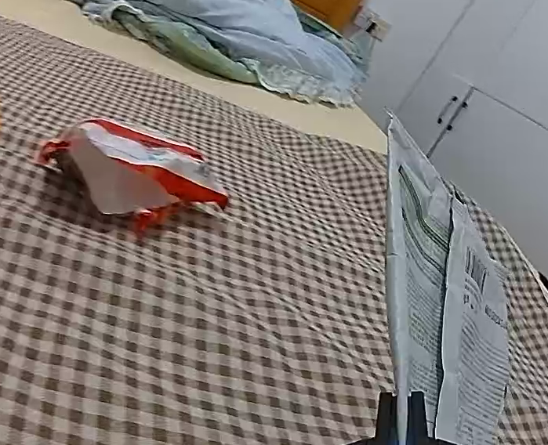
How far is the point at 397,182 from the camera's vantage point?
0.130 metres

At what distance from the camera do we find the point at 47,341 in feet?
0.683

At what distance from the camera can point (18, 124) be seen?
36.9 cm

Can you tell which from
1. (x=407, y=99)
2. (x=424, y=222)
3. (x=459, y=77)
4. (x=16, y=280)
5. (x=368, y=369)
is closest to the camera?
(x=424, y=222)

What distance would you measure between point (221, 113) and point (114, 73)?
16.5 centimetres

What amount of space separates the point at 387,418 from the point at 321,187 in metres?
0.480

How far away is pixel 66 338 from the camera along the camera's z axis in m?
0.216

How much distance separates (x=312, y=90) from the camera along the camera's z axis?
41.34 inches

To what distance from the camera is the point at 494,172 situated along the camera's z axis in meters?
1.362

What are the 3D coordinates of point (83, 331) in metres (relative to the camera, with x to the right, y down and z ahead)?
(-0.098, 0.050, 0.226)

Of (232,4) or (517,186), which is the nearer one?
(232,4)

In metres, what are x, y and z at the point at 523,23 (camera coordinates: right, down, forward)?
(0.839, -0.750, 1.468)

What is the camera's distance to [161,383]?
22.0 centimetres

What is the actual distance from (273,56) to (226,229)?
27.21 inches

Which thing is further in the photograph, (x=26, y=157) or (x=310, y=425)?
(x=26, y=157)

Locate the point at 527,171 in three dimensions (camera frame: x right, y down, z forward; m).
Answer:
(0.707, -0.160, 1.234)

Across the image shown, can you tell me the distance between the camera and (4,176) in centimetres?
30.2

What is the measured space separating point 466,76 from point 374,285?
1.559 m

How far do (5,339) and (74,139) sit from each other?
14.2 cm

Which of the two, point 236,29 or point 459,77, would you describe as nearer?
point 236,29

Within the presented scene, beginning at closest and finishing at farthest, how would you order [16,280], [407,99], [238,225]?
1. [16,280]
2. [238,225]
3. [407,99]

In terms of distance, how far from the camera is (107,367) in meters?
0.213

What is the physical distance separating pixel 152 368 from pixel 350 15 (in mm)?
1819
